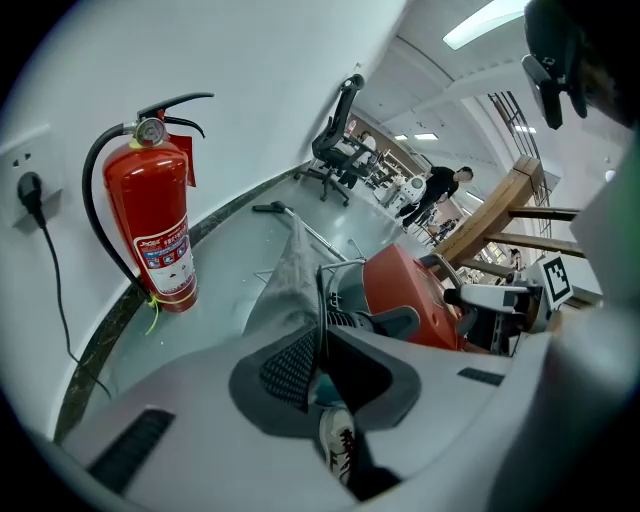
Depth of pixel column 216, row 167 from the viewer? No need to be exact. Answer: 39 centimeters
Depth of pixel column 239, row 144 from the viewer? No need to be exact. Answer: 42 centimeters
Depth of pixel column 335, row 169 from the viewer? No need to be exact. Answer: 147 centimeters
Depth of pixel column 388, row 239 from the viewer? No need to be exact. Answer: 170 centimeters
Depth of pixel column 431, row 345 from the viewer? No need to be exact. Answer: 12 centimeters
